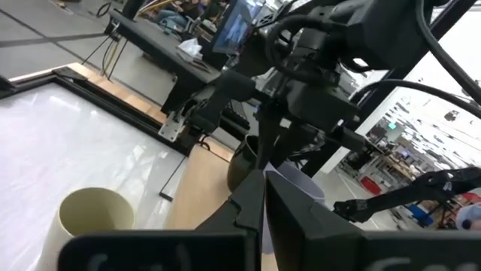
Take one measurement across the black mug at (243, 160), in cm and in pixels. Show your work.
Physical span ≈ 10.7 cm
Edges: (230, 191), (255, 135)
Apparent span = √((255 - 230)² + (191 - 135)²) = 61 px
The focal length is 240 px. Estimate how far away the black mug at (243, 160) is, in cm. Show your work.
Depth = focal length × physical span / apparent span = 240 × 10.7 / 61 = 42.1 cm
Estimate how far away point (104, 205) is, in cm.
29.9
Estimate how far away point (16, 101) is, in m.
0.488
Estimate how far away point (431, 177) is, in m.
0.671
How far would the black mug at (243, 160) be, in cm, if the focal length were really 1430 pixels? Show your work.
Depth = focal length × physical span / apparent span = 1430 × 10.7 / 61 = 250.8 cm
